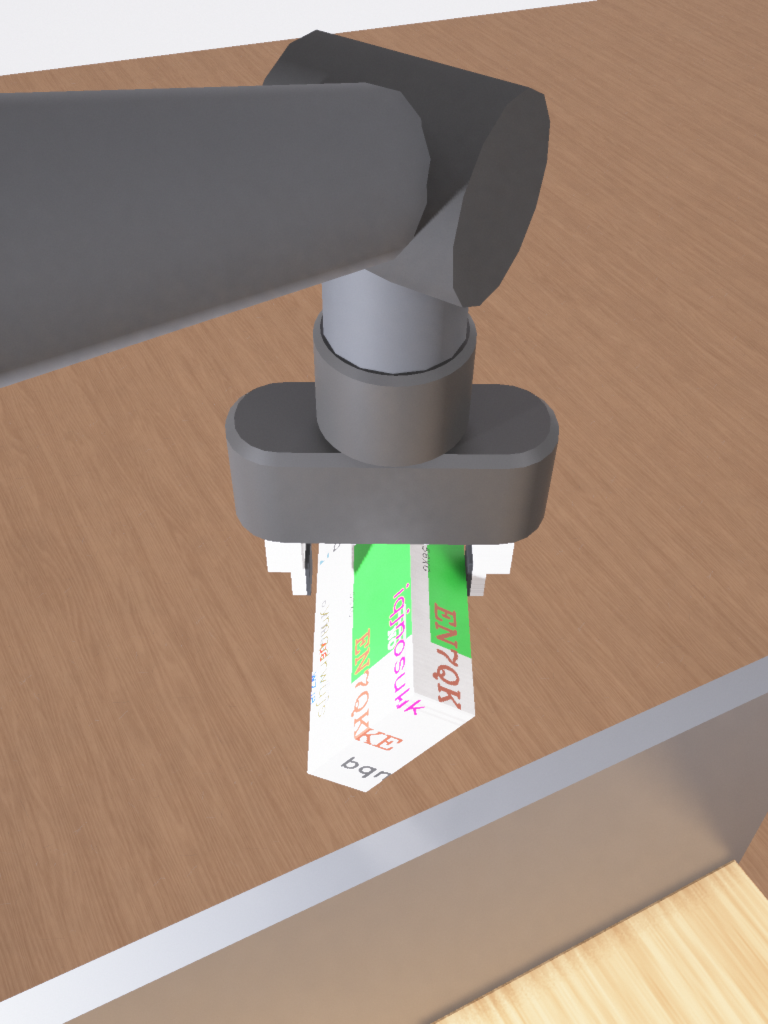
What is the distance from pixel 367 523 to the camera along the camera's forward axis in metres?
0.486

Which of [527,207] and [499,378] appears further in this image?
[499,378]

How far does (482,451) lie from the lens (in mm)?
461

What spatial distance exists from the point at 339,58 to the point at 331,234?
9.8cm

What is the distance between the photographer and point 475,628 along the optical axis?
2.164 m

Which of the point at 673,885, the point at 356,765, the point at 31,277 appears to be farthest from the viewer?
the point at 673,885

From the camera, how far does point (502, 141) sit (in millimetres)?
349

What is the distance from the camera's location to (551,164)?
12.317 feet

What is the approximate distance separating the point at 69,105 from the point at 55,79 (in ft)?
13.972

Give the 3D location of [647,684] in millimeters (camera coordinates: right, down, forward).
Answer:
(509, 333, 2086)

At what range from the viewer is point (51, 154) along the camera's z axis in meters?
0.208

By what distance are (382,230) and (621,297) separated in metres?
2.939

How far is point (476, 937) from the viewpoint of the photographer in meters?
0.622

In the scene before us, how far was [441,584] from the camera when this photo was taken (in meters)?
0.536

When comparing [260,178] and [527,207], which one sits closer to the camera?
[260,178]

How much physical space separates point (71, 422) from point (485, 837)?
2205 mm

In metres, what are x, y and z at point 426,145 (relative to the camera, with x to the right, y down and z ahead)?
(0.013, -0.116, 0.342)
